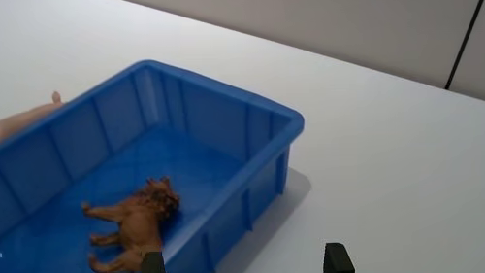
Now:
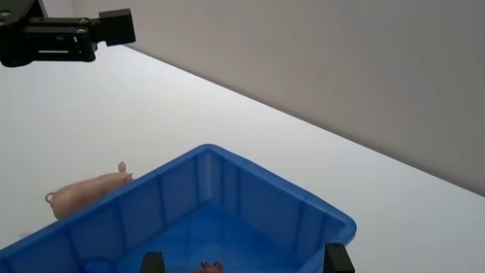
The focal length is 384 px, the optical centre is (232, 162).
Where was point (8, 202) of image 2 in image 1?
out of view
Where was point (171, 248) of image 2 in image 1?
[119, 173]
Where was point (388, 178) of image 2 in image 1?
[341, 81]
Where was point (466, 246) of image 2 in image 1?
[419, 135]
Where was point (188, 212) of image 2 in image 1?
[135, 137]
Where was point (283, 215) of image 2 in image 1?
[231, 122]
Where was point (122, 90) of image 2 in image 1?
[55, 27]
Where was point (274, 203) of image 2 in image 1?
[220, 112]
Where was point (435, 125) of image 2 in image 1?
[384, 19]
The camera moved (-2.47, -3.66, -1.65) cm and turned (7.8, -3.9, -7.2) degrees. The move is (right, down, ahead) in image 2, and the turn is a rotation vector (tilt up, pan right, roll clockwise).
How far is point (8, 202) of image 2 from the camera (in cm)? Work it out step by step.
In image 1: out of view, so can't triangulate
Estimated depth ≈ 43.5 cm
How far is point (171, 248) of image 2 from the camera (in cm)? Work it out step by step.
In image 1: (119, 173)
Lens distortion: small
Corrected for the turn = (119, 173) rotated by (-7.8, 3.9, 7.2) degrees = (142, 212)
Disparity in y = 212 - 248 = -36 px
Pixels from centre = 212 - 162 = 50 px
Depth = (focal length * move down - pixels from centre * move ahead) / disparity = (384 * (-3.66) - 50 * (-1.65)) / (-36) = (-1405.44 - (-82.5)) / (-36) = -1322.94 / (-36) = 36.7 cm
